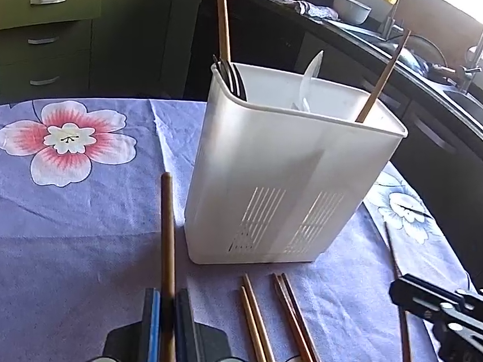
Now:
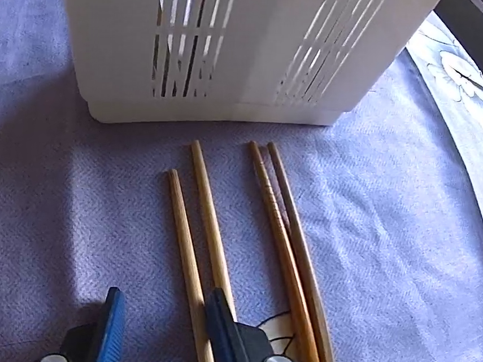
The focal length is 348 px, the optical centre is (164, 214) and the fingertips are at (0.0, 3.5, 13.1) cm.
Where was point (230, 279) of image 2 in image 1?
[269, 342]
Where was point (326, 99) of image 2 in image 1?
[311, 248]
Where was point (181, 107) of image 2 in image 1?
[239, 257]
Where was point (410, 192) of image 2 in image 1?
[363, 292]
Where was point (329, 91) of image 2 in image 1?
[312, 245]
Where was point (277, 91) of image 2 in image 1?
[286, 248]
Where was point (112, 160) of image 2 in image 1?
[205, 284]
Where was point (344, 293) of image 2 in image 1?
[327, 345]
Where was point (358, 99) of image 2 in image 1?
[328, 246]
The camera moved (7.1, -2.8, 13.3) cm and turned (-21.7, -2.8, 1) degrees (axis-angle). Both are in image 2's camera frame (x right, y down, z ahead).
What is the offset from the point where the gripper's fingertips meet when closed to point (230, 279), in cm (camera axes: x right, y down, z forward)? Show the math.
Match in image 1: (269, 342)
Lens distortion: too large to triangulate
Estimated depth ≈ 13.6 cm
Right of the camera = (x - centre x) × depth / focal length = (230 - 164) × 13.6 / 348 = 2.6 cm
Down from the camera = (y - centre y) × depth / focal length = (279 - 214) × 13.6 / 348 = 2.5 cm
Offset = (right, down, depth) - fingertips = (2.6, 2.5, 13.6) - (0.0, 3.5, 13.1) = (2.6, -1.0, 0.5) cm
Is that point where the fingertips would close? maybe
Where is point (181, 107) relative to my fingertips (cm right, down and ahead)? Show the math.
Match in image 1: (239, 257)
Lens distortion: small
Corrected for the turn = (239, 257) rotated by (21.7, 2.8, -1) degrees = (259, 121)
Parallax in x = 259 - 181 = 78 px
Pixels from centre = 259 - 164 = 95 px
Depth = (focal length × move right - pixels from centre × move ahead) / parallax = (348 × 7.1 - 95 × 13.3) / 78 = (2470.8 - 1263.5) / 78 = 1207.3 / 78 = 15.5 cm
Right of the camera = (x - centre x) × depth / focal length = (181 - 164) × 15.5 / 348 = 0.8 cm
Down from the camera = (y - centre y) × depth / focal length = (107 - 214) × 15.5 / 348 = -4.8 cm
Offset = (right, down, depth) - fingertips = (0.8, -4.8, 15.5) - (0.0, 3.5, 13.1) = (0.8, -8.3, 2.4) cm
Is that point where the fingertips would close? no
